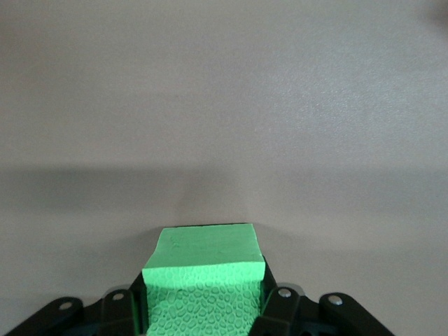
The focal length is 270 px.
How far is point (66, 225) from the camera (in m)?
0.188
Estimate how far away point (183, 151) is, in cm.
18.3
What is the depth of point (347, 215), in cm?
18.9
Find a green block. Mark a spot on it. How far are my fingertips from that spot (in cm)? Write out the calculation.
Where the fingertips would meet: at (207, 267), depth ≈ 16.4 cm
Green block: at (204, 271), depth ≈ 12.5 cm
Forward = object depth - fingertip depth = 12.5 - 16.4 = -3.9 cm
Right of the fingertips ≈ 0.1 cm
Down from the fingertips ≈ -1.2 cm
Straight-line distance = √(forward² + right² + down²) = √((-3.9)² + 0.1² + (-1.2)²) = 4.1 cm
